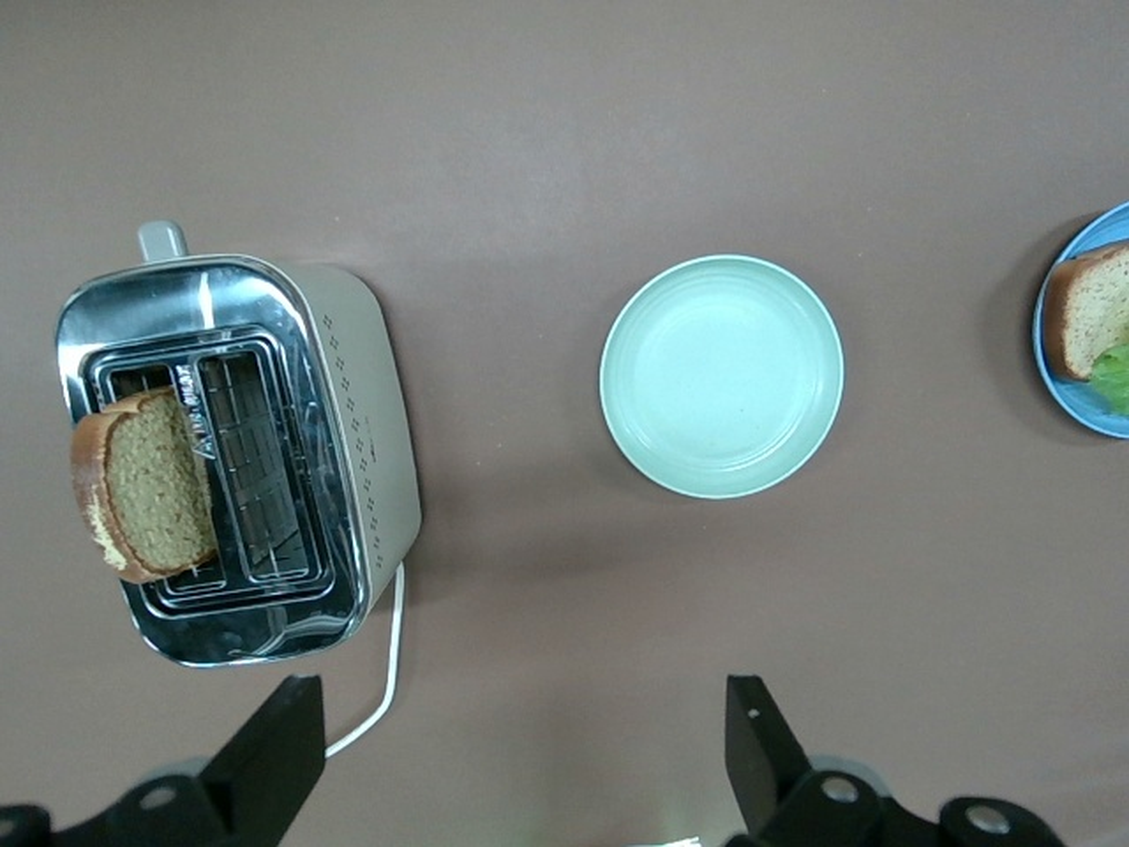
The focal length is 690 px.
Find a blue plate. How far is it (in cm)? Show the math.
Location: (724, 353)
Edges: (600, 377), (842, 377)
Size in the image = 842 − 600 = 242 px
Real size ≈ 19.8 cm
Distance = focal length × real size ÷ size in the image = 690 × 19.8 ÷ 242 = 56.5 cm
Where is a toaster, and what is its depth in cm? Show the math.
Location: (272, 353)
Edges: (201, 256), (293, 655)
Size in the image = √((293 − 201)² + (655 − 256)²) = 409 px
Real size ≈ 24.4 cm
Distance = focal length × real size ÷ size in the image = 690 × 24.4 ÷ 409 = 41.2 cm
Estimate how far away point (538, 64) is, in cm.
52.9
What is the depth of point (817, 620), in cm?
61.9
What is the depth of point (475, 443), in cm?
58.6
